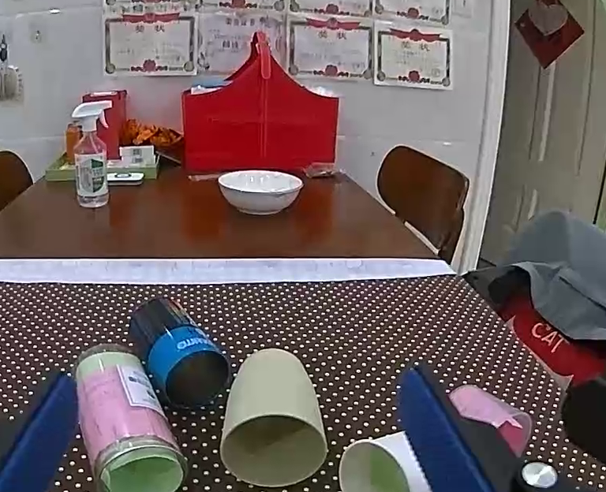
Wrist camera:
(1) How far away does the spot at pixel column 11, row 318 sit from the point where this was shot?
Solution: 50.9 centimetres.
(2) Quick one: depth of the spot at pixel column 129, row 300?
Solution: Approximately 58.4 centimetres.
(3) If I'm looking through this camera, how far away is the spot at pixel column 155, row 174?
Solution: It's 114.7 centimetres away.
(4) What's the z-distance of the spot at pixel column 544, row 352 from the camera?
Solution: 75.0 centimetres from the camera.
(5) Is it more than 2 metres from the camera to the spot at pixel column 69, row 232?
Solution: No.
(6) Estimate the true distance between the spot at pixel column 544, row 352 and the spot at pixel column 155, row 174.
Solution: Roughly 94.3 centimetres.
